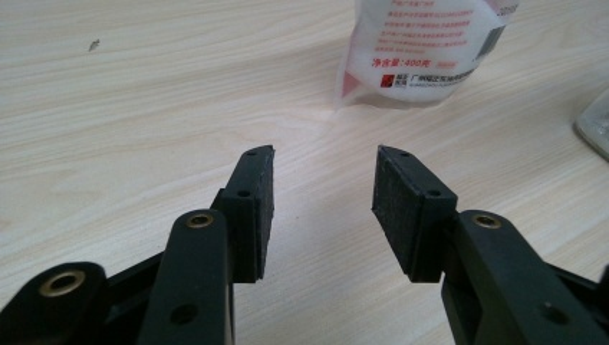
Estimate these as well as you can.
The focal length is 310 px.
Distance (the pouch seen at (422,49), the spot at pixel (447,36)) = 0.014 meters
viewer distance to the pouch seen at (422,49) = 0.185 meters
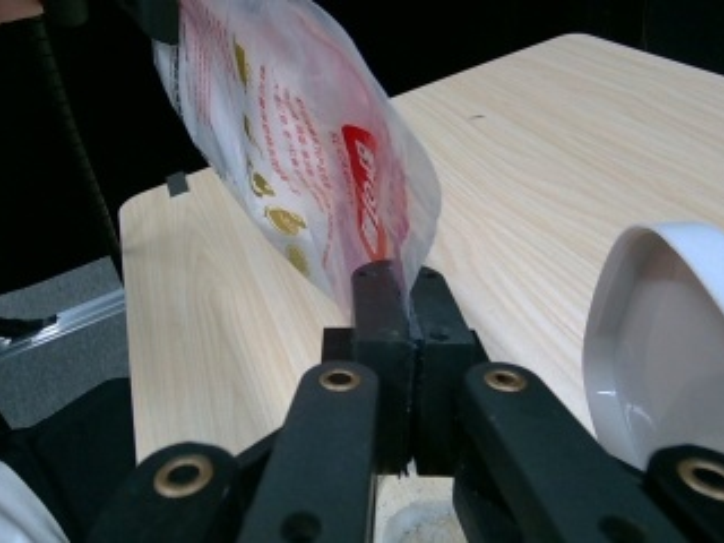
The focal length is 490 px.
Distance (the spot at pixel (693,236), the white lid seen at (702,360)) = 0.028 meters
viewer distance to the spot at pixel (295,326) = 0.346 meters
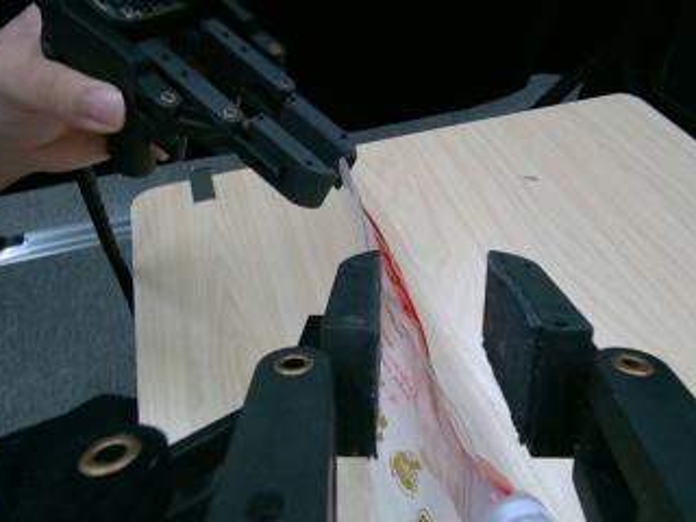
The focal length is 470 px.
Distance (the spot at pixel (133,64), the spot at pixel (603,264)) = 0.370 meters
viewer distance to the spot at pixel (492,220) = 0.426 meters
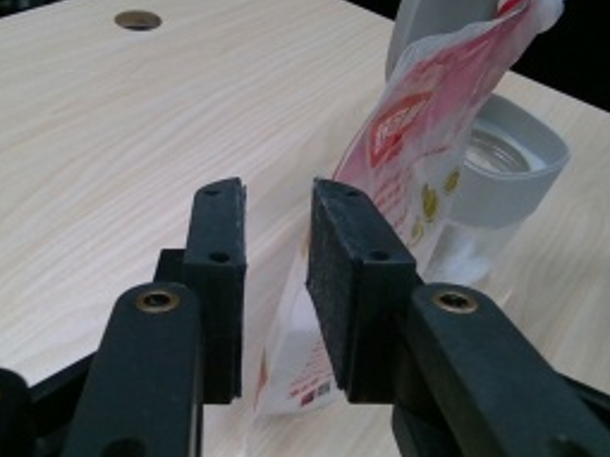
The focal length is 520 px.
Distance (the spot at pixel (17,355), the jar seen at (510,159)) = 0.293 meters
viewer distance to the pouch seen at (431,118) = 0.166 meters
